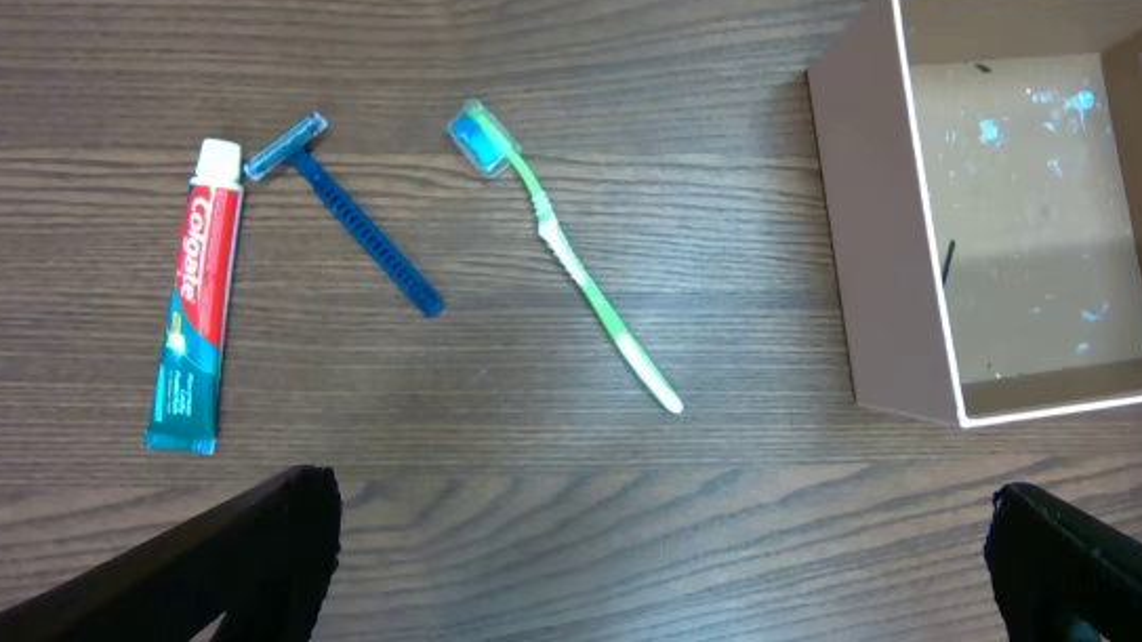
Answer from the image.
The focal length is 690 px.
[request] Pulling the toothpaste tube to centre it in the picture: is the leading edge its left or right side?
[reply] right
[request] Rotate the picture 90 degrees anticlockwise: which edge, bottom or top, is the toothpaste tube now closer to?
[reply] bottom
